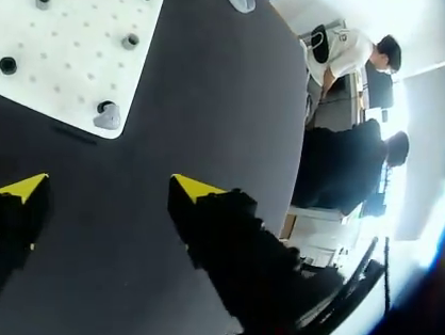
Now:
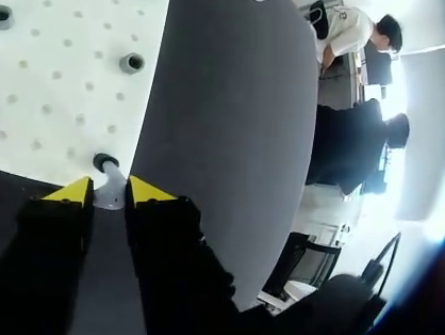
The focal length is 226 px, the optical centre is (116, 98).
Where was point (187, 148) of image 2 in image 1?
[173, 116]
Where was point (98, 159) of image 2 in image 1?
[101, 105]
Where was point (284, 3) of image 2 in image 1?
[272, 18]
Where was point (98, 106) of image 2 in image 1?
[104, 68]
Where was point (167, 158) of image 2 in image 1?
[156, 120]
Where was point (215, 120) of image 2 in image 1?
[198, 98]
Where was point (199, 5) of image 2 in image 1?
[187, 11]
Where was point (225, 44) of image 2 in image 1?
[208, 41]
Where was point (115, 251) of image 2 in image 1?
[108, 198]
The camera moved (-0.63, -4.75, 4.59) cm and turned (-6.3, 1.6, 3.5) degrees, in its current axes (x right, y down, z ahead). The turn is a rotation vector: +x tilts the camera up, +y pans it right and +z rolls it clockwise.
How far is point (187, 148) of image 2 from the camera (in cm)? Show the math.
In image 1: (173, 116)
Lens distortion: small
Corrected for the turn = (173, 116) rotated by (6.3, -1.6, -3.5) degrees = (166, 88)
Shift in y = 88 − 148 = -60 px
Pixels from centre = 88 − 98 = -10 px
Depth = (focal length × move down − pixels from centre × move ahead) / shift = (226 × (-4.75) − (-10) × 4.59) / (-60) = (-1073.5 − (-45.9)) / (-60) = -1027.6 / (-60) = 17.1 cm
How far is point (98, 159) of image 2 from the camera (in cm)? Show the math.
In image 1: (101, 105)
Lens distortion: small
Corrected for the turn = (101, 105) rotated by (6.3, -1.6, -3.5) degrees = (94, 81)
Shift in y = 81 − 159 = -78 px
Pixels from centre = 81 − 98 = -17 px
Depth = (focal length × move down − pixels from centre × move ahead) / shift = (226 × (-4.75) − (-17) × 4.59) / (-78) = (-1073.5 − (-78.03)) / (-78) = -995.47 / (-78) = 12.8 cm
